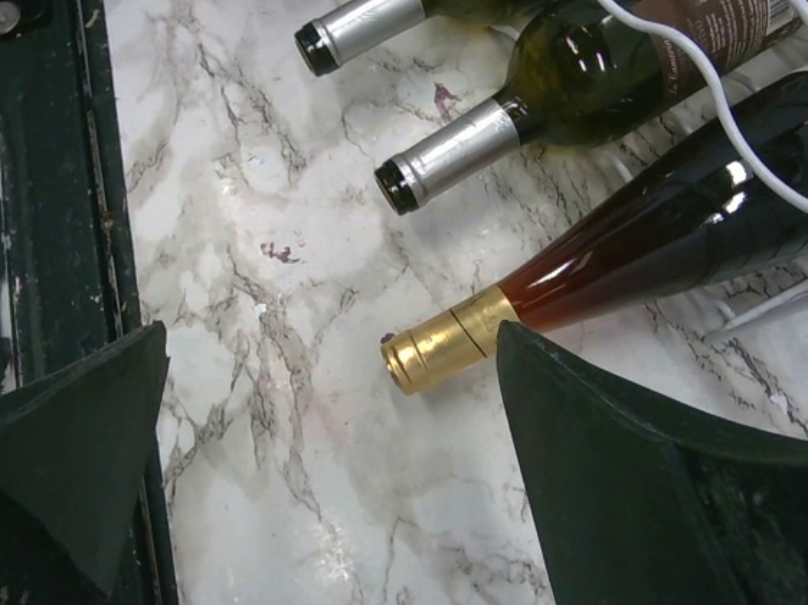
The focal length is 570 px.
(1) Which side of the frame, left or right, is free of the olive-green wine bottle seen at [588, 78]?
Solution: left
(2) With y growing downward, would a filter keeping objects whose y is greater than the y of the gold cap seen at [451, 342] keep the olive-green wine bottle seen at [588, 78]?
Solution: no
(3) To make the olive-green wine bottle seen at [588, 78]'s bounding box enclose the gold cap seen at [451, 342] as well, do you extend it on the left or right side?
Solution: left
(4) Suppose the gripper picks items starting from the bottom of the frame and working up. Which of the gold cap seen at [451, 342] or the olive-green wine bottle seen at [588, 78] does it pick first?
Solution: the gold cap
